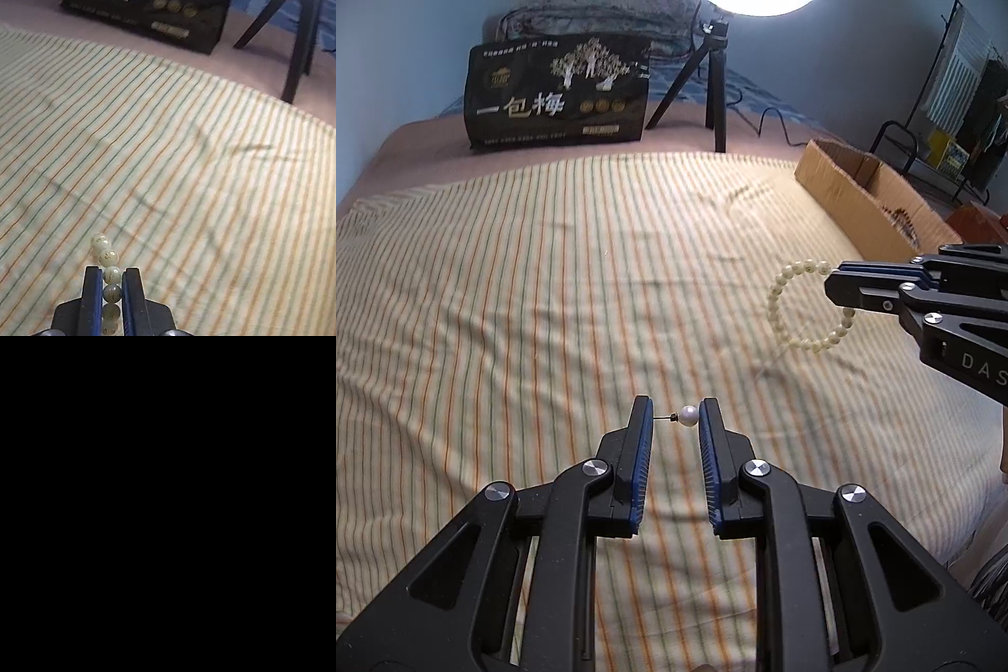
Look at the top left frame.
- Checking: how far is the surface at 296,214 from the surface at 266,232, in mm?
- Approximately 38 millimetres.
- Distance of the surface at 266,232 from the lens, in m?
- Approximately 0.232 metres.
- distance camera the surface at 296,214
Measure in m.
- Approximately 0.248 metres.
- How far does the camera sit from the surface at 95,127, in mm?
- Approximately 266 millimetres.
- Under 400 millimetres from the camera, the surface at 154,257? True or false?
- True.
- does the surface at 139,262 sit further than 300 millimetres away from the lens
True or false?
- False.
